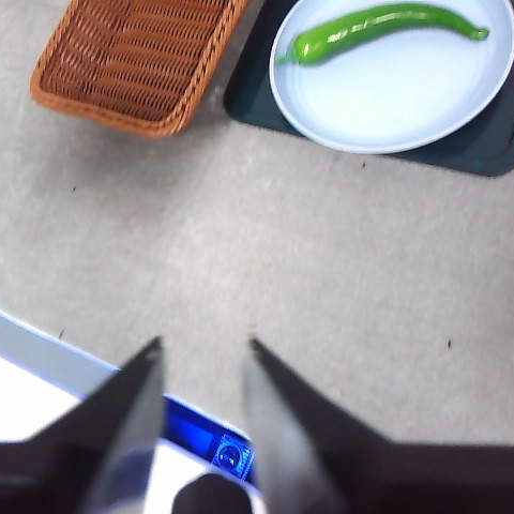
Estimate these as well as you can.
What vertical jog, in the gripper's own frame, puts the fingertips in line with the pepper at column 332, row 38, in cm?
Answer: 9.6 cm up.
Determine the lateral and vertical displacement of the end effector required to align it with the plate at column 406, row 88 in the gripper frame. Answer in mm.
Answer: 176 mm to the right / 55 mm up.
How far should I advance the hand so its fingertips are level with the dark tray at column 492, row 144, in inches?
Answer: 11.5 in.
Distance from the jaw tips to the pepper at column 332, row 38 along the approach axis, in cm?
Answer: 36.6 cm.
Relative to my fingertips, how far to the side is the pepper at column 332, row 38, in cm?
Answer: 11.3 cm to the right.
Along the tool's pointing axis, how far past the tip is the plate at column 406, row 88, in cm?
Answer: 34.2 cm.
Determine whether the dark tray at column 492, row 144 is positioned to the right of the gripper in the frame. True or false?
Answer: True.
